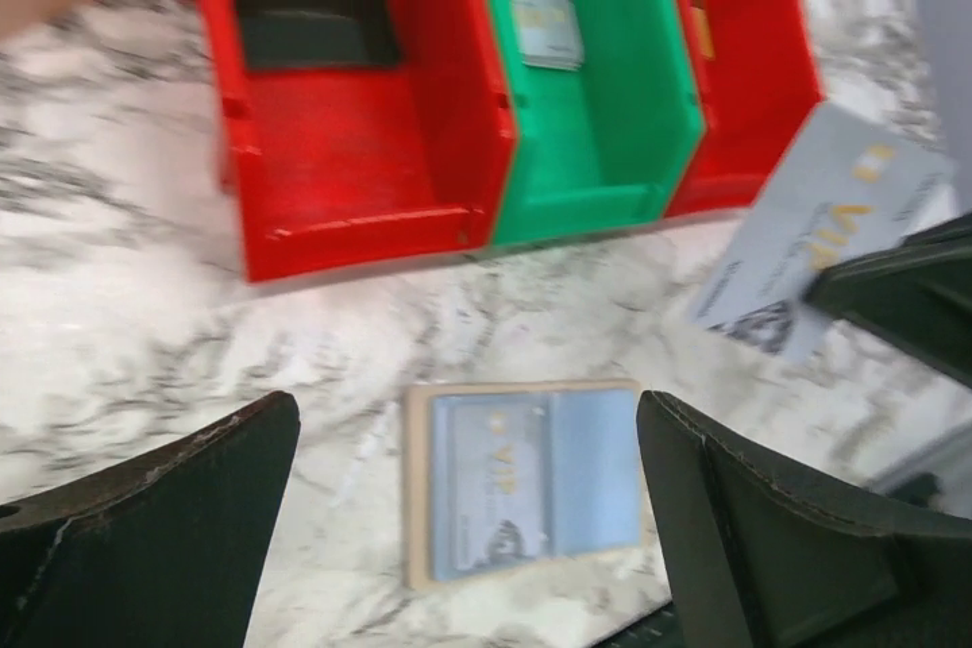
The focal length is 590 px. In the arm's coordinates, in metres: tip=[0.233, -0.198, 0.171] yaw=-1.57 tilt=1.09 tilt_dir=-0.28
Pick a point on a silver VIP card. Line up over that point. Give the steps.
Silver VIP card: at (550, 41)
Spot straight below the gripper: (327, 412)
Offset right in the picture ≈ 0.120 m
Offset up in the picture ≈ 0.227 m
Picture right, in the arm's axes = (cos(yaw), sin(yaw)) = (cos(-1.57), sin(-1.57)) = (0.001, -1.000)
Picture up, in the arm's axes = (-sin(yaw), cos(yaw)) = (1.000, 0.001)
Move = offset right × picture right + offset up × picture up = 0.120 × (0.001, -1.000) + 0.227 × (1.000, 0.001) = (0.227, -0.120) m
New position = tip + move = (0.233, -0.198) + (0.227, -0.120) = (0.460, -0.318) m
Length of the move = √(0.227² + (-0.120)²) = 0.257 m
Lined up already (within 0.02 m)? 0.257 ≥ 0.02, so no
